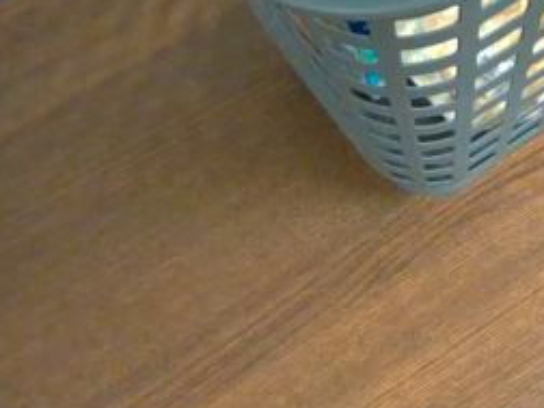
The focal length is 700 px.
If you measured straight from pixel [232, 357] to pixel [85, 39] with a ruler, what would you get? 30.7 cm.
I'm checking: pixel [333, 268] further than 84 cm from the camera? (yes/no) No.
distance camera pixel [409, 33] 27.3 cm.
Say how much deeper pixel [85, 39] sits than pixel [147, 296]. 11.1 cm.
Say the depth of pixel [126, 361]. 48.7 cm.
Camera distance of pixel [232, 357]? 47.0 cm.
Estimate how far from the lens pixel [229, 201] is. 51.6 cm.
